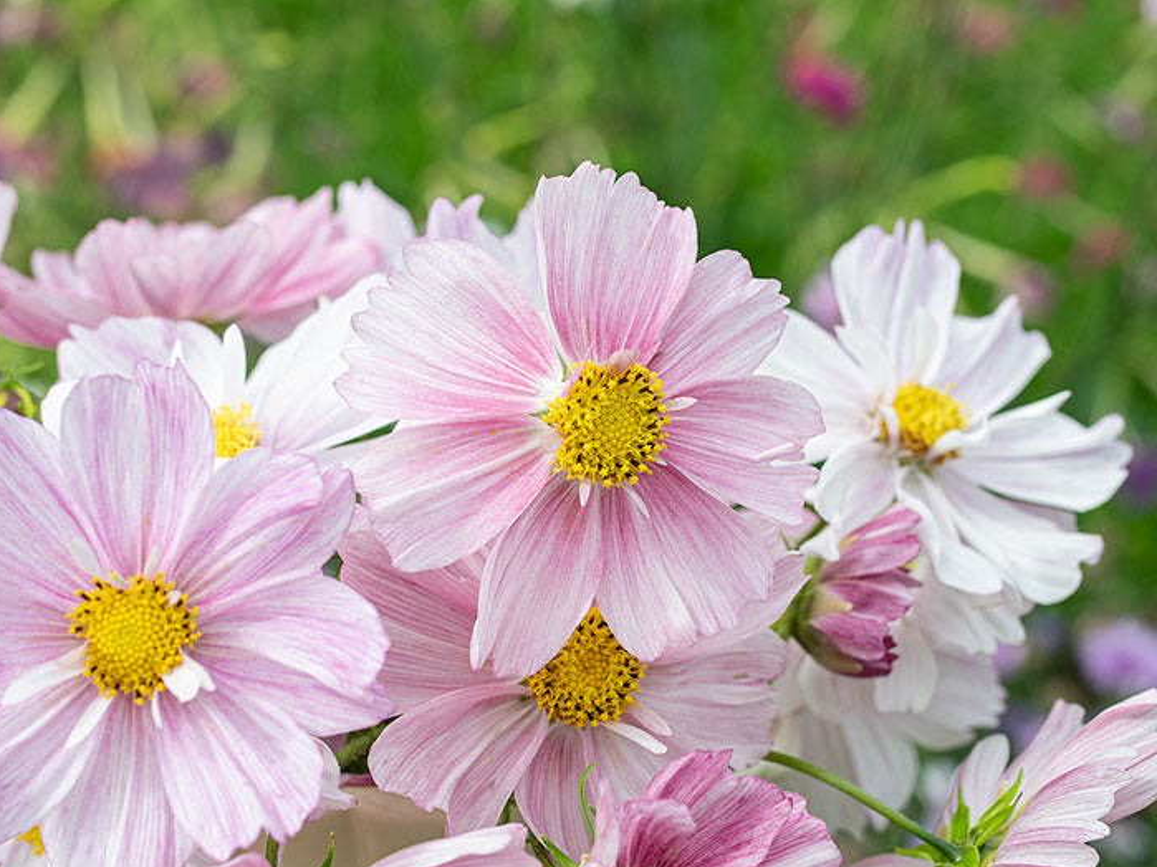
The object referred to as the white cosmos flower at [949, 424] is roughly 6.8 cm long.
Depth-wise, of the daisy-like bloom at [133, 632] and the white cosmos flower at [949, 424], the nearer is the daisy-like bloom.
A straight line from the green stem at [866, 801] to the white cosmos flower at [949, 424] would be 7.5 cm long.
